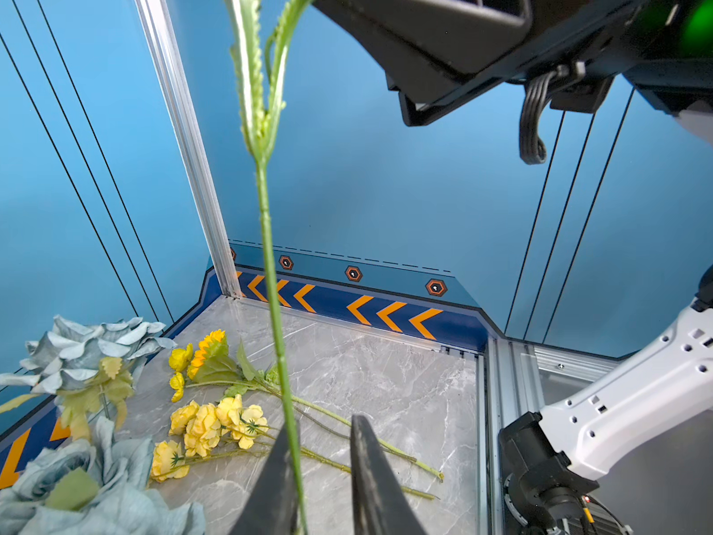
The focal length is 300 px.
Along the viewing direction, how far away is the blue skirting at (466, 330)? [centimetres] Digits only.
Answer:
71.9
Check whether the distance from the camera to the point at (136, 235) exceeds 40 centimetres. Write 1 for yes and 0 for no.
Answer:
1
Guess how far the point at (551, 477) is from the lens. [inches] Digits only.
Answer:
14.0
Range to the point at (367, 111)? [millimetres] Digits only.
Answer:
554
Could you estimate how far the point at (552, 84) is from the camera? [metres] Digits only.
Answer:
0.146
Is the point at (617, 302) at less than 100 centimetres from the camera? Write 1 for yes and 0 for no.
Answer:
1
